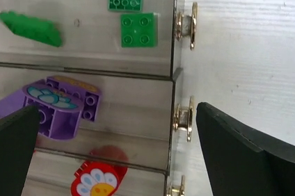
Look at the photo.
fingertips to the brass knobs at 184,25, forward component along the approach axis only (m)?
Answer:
0.098
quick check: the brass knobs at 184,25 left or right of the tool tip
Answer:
right
